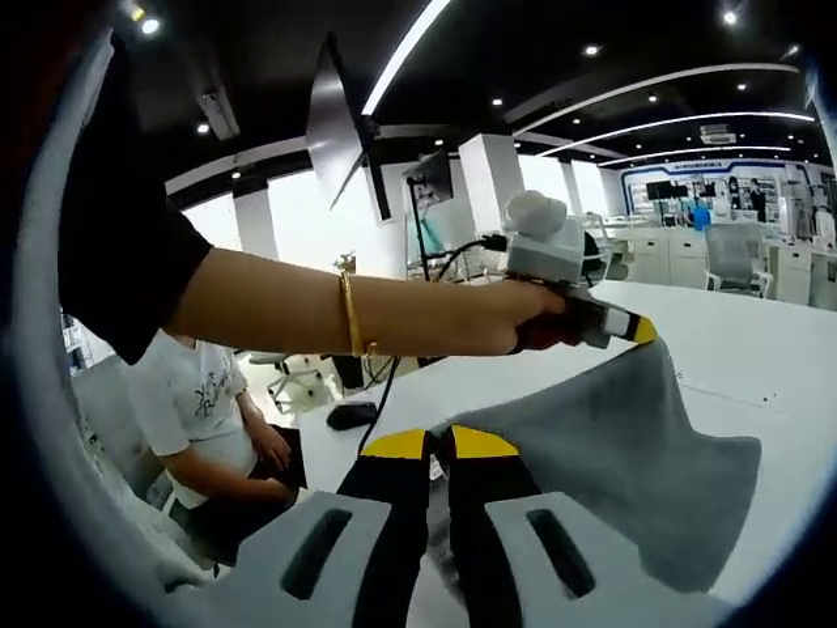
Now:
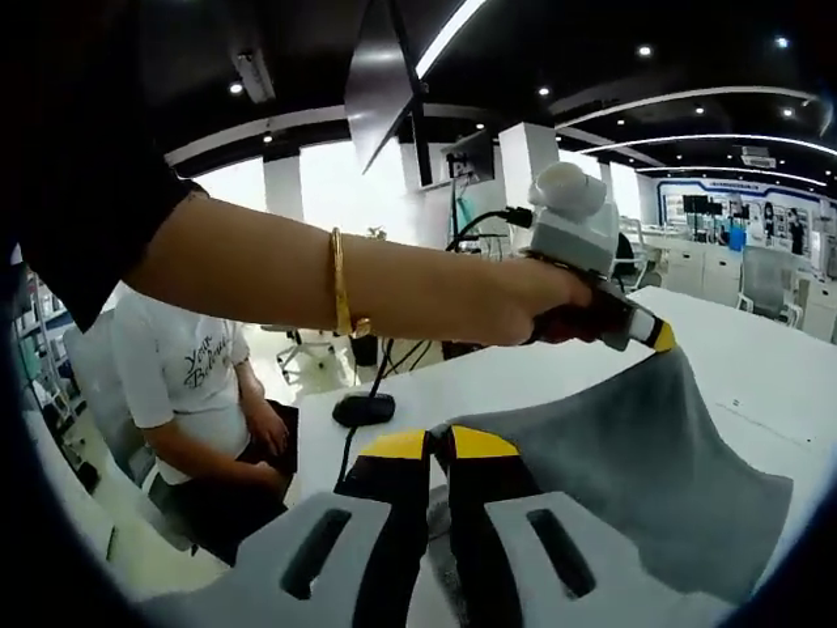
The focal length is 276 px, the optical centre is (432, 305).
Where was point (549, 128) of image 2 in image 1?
[507, 136]
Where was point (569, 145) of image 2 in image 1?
[529, 150]
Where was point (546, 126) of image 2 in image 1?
[503, 134]
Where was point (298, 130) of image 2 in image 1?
[264, 163]
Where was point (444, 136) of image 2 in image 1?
[406, 155]
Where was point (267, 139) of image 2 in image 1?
[235, 175]
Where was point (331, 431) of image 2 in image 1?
[327, 437]
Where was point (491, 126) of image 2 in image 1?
[449, 141]
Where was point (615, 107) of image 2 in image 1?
[569, 108]
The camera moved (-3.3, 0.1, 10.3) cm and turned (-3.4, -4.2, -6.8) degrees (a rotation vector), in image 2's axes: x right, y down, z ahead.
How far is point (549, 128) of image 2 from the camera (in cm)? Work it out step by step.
In image 1: (507, 136)
Lens distortion: too large to triangulate
Depth ≈ 384.9 cm
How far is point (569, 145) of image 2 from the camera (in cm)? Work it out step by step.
In image 1: (529, 150)
Lens distortion: too large to triangulate
Depth ≈ 463.6 cm
